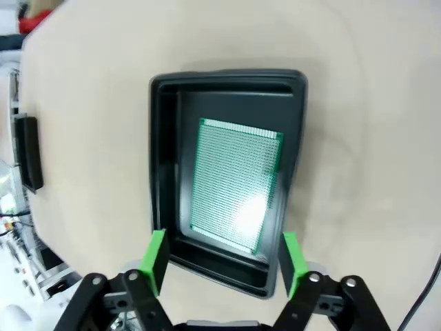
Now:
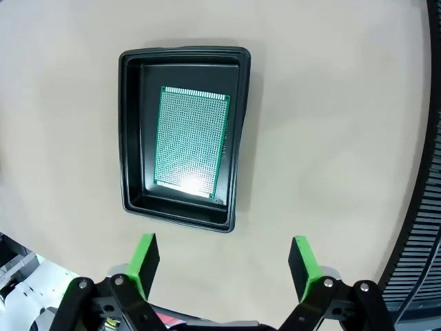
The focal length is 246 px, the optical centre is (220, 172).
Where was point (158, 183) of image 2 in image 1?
[193, 228]
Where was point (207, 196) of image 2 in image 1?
[248, 250]
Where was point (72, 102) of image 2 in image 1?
[109, 127]
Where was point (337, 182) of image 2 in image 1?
[406, 248]
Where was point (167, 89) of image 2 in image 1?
[207, 121]
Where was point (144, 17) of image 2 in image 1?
[182, 35]
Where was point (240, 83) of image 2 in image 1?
[293, 119]
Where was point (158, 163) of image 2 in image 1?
[195, 206]
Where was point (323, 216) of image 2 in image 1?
[382, 287]
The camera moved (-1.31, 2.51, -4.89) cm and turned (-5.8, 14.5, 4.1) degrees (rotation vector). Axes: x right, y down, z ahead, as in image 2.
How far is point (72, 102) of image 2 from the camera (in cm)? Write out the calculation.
Same point in image 1: (109, 127)
Lens distortion: too large to triangulate
Estimated depth ~ 29.8 cm
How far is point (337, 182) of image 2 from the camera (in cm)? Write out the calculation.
Same point in image 1: (406, 248)
Lens distortion: too large to triangulate
Estimated depth ~ 25.0 cm
